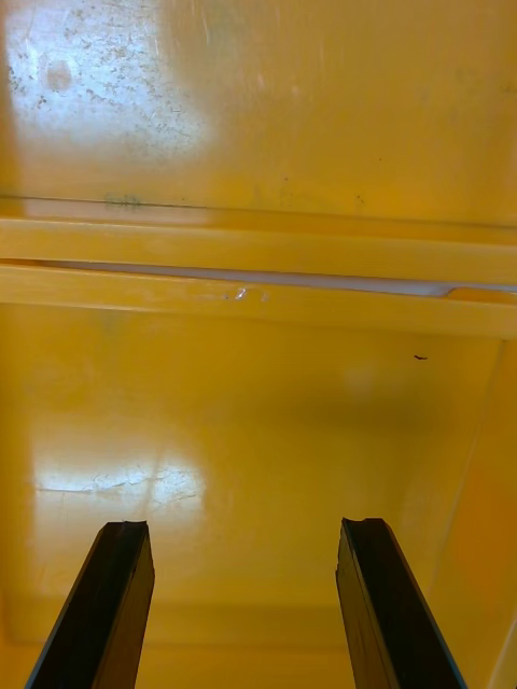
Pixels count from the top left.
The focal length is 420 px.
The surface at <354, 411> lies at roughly 25 centimetres from the camera.
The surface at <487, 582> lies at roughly 25 centimetres from the camera.
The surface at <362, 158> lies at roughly 21 centimetres from the camera.
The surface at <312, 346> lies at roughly 24 centimetres from the camera.
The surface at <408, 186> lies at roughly 21 centimetres from the camera.
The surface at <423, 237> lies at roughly 17 centimetres from the camera.
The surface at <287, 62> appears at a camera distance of 19 centimetres.
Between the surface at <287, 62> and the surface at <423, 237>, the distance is 10 centimetres.
